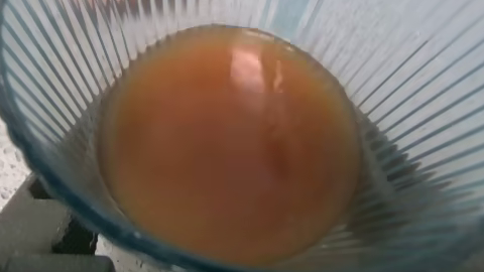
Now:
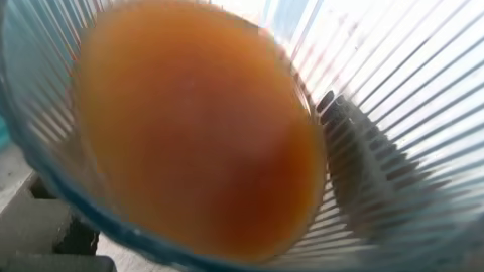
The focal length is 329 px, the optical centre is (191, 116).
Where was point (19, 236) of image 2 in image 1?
on the gripper
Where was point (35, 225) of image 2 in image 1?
on the gripper
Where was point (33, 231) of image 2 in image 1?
on the gripper
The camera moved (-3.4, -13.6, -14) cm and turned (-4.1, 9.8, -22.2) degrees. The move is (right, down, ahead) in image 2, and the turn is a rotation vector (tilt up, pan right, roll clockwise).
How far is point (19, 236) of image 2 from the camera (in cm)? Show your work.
Same point in image 1: it moves with the camera, so can't triangulate
Depth ≈ 7.0 cm
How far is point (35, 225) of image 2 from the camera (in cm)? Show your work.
Same point in image 1: it moves with the camera, so can't triangulate
Depth ≈ 7.3 cm
